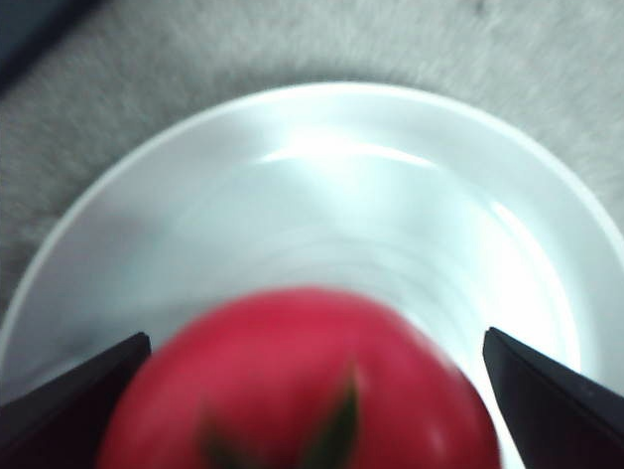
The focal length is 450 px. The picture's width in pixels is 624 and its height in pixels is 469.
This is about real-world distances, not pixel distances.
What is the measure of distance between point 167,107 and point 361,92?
0.058 m

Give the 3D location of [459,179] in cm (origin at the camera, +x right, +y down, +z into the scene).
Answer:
(4.5, -1.7, 13.7)

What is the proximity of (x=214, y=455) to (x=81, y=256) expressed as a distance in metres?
0.072

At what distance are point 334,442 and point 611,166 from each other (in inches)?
5.31

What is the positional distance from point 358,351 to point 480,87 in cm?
10.0

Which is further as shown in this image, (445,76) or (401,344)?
(445,76)

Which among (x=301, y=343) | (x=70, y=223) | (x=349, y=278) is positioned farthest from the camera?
(x=349, y=278)

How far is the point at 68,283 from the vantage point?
0.413 ft

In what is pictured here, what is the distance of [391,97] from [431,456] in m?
0.088

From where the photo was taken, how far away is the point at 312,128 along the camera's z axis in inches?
5.16

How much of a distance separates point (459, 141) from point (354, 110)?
0.032m

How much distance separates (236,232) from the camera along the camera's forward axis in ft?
0.446

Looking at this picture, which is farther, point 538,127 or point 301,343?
point 538,127

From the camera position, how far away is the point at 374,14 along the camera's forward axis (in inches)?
5.50

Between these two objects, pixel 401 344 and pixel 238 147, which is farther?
pixel 238 147

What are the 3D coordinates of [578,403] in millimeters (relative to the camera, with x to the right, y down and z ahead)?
(49, 31, 82)

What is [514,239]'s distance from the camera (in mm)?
142

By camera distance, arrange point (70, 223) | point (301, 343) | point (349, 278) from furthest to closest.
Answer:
point (349, 278) → point (70, 223) → point (301, 343)

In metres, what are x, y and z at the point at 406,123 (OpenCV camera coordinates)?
(0.027, -0.032, 0.128)

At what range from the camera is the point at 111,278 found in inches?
5.17

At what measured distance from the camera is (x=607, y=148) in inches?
5.96

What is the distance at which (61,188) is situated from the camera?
133 mm

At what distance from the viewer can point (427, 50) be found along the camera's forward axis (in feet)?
0.468
